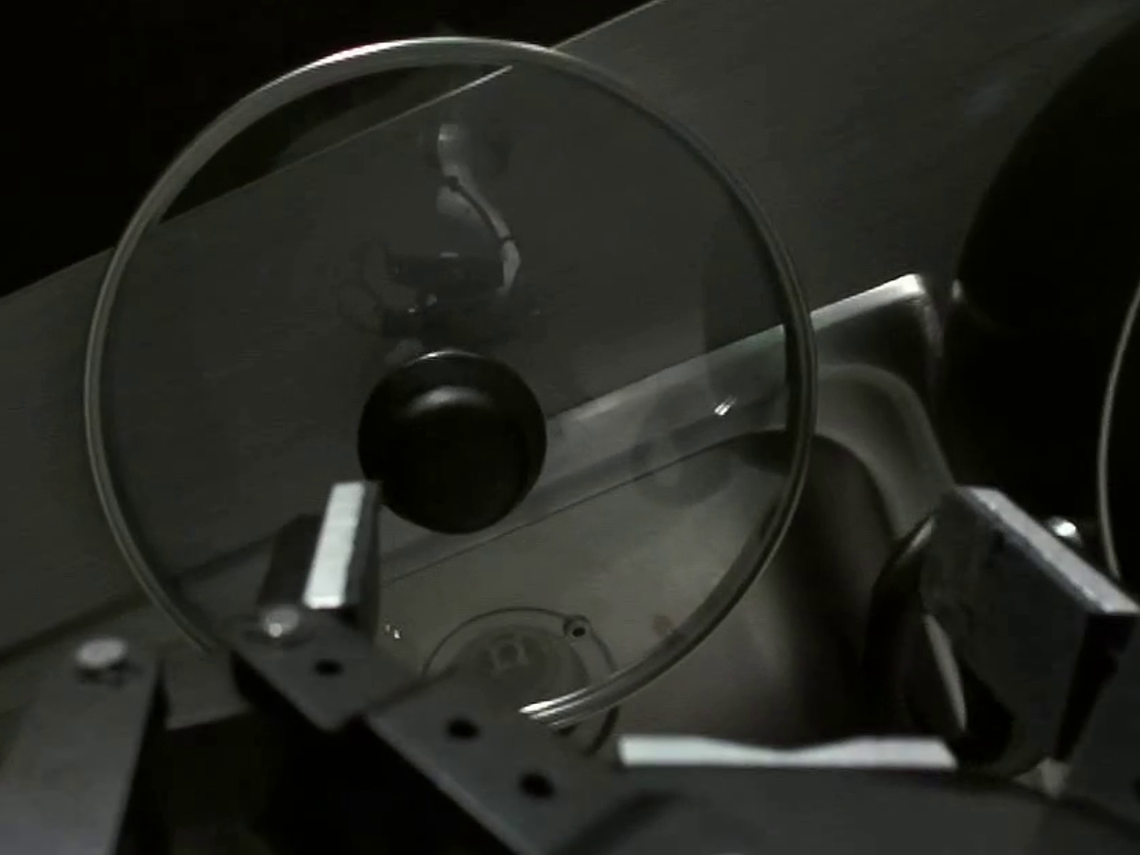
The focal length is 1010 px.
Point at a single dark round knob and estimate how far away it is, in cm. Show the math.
Location: (452, 446)
Opposite edges: (359, 442), (547, 442)
Size in pixels = 547 - 359 = 188 px
Physical size ≈ 5.5 cm
Depth = focal length · physical size / size in pixels = 1010 · 5.5 / 188 = 29.5 cm
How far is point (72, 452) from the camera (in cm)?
36.9
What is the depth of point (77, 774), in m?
0.091
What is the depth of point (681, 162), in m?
0.339
